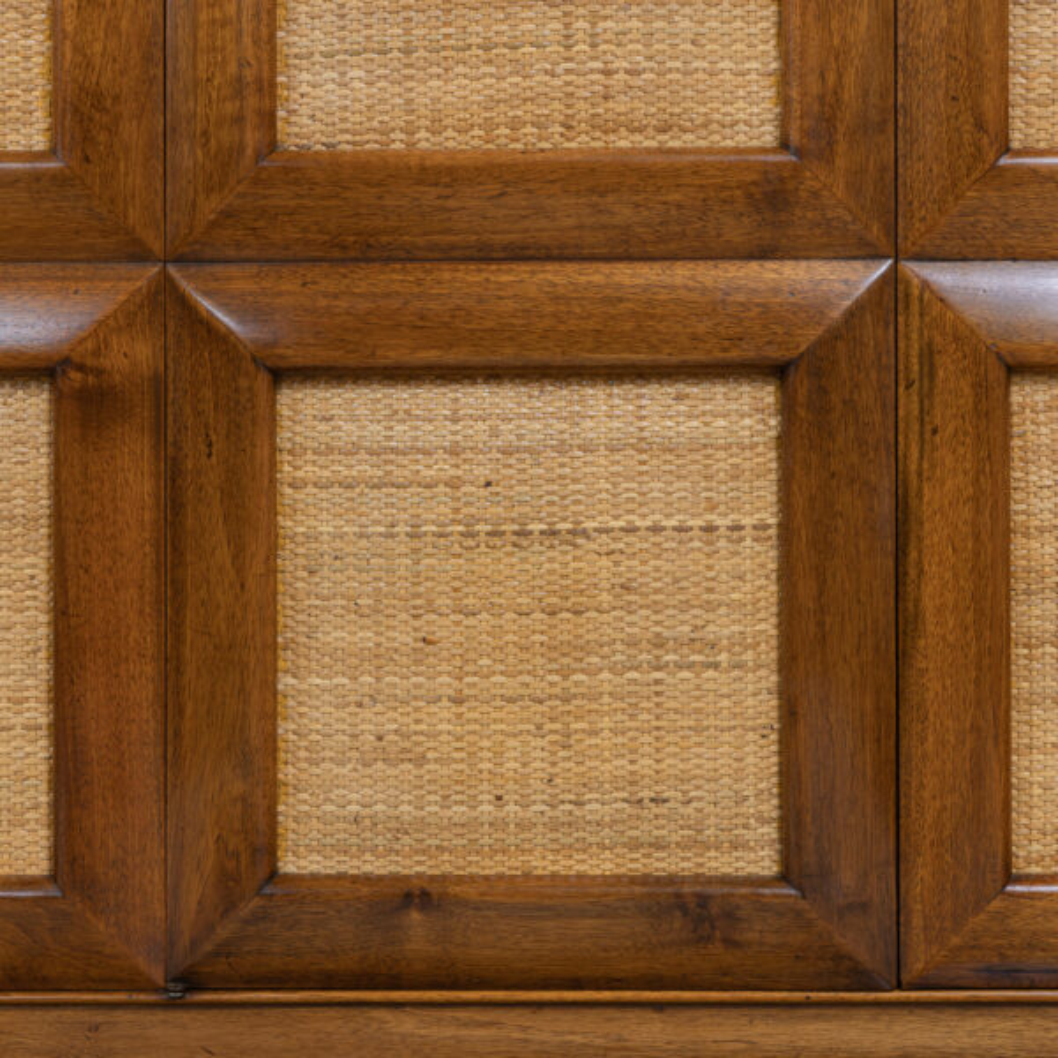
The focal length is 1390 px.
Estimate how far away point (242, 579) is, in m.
0.550
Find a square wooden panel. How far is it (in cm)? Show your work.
Pixel: (607, 616)
Edges: (173, 288), (893, 965)
Size in the image = sqrt((893 - 173)**2 + (965 - 288)**2) = 988 px
True size ~ 39.3 cm
Distance from the camera = focal length * true size / size in the image = 1390 * 39.3 / 988 = 55.3 cm
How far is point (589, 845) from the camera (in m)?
0.555
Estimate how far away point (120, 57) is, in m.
0.551
